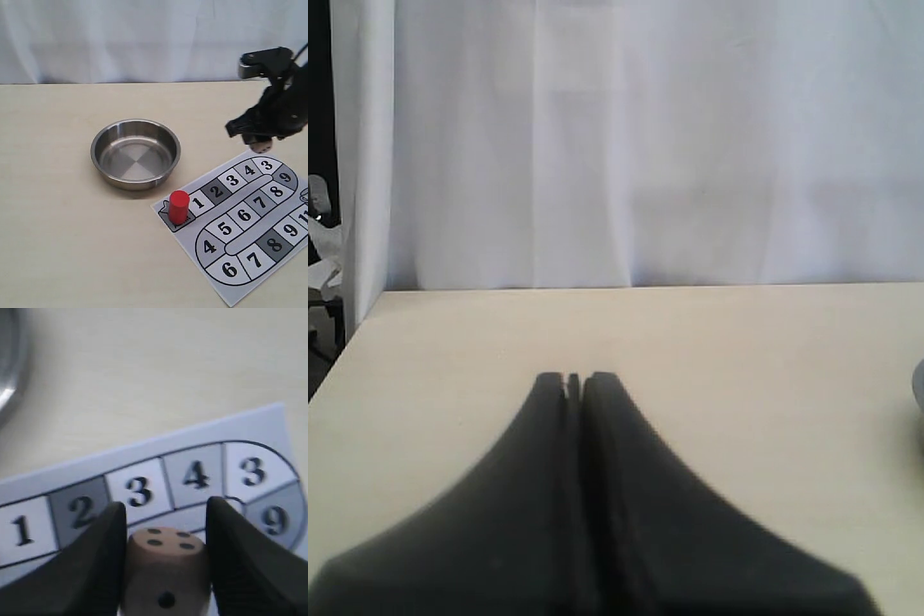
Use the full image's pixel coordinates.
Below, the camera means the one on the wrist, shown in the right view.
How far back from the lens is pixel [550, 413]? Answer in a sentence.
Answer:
In this image, the depth of pixel [550, 413] is roughly 10.1 cm.
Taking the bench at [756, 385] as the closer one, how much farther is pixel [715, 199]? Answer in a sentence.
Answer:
The camera's distance to pixel [715, 199] is greater than its distance to the bench at [756, 385] by 14.8 cm.
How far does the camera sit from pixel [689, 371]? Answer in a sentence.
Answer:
In this image, the depth of pixel [689, 371] is roughly 54.7 cm.
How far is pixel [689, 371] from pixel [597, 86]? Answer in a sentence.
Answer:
From pixel [689, 371] to pixel [597, 86] it is 28.8 cm.
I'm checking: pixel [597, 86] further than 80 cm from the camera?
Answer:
No.
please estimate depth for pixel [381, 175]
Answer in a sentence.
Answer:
The distance between the lens and pixel [381, 175] is 62.7 cm.
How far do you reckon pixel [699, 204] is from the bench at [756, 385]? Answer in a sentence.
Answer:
Pixel [699, 204] and the bench at [756, 385] sit about 23.0 cm from each other.
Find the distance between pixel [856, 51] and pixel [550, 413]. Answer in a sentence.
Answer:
Pixel [856, 51] and pixel [550, 413] are 61.6 cm apart.
